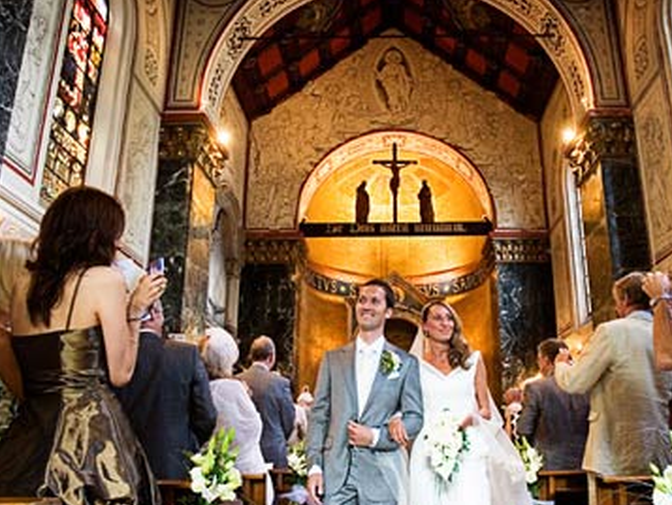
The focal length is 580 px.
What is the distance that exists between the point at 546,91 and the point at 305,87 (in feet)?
17.2

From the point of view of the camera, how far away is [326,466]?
2.67 metres

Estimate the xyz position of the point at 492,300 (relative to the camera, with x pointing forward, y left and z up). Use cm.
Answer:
(1195, -331, -103)

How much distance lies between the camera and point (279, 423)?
4605 millimetres

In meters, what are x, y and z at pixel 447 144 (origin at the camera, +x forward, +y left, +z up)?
(12.91, -2.48, 2.36)

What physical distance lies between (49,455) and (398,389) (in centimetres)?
163

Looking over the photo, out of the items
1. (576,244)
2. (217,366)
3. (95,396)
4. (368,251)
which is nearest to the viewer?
(95,396)

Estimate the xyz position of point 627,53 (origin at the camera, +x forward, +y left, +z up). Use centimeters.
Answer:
(805, -405, 272)

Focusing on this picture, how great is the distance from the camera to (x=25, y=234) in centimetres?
529

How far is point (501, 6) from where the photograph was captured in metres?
9.31

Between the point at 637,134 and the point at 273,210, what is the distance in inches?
284

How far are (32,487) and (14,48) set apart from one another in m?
4.25

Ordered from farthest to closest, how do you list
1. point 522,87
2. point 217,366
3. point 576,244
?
point 522,87, point 576,244, point 217,366

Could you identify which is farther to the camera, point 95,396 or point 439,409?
point 439,409

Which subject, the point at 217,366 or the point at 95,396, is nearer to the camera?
the point at 95,396

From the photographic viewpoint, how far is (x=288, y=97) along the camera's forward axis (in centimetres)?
1339

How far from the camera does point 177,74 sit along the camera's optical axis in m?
8.79

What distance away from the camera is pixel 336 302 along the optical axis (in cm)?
1423

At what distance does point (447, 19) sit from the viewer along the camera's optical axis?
1197 centimetres

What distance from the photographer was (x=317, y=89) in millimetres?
13404

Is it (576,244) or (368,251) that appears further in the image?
(368,251)

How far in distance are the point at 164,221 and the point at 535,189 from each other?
7.76 meters

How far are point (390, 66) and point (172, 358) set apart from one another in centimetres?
1183
